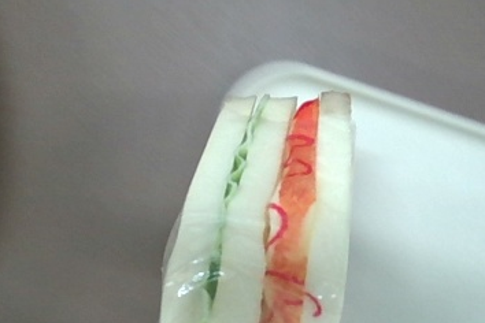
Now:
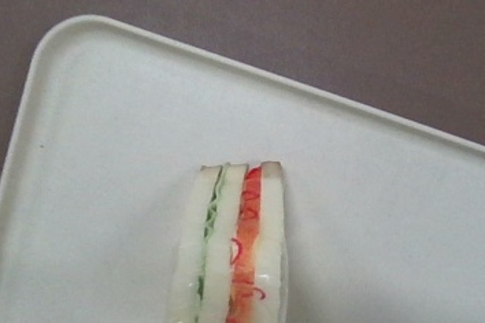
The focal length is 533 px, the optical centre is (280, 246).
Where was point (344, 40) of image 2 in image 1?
out of view
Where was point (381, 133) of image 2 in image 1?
out of view
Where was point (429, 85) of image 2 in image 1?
out of view
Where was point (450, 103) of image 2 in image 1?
out of view
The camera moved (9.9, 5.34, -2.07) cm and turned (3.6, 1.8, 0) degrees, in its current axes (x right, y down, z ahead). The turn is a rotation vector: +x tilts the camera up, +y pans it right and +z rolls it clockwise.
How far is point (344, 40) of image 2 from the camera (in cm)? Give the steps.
In image 1: out of view, so can't triangulate
Depth by eye ≈ 29.1 cm
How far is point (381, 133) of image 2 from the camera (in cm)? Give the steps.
In image 1: out of view, so can't triangulate
Depth by eye ≈ 29.6 cm
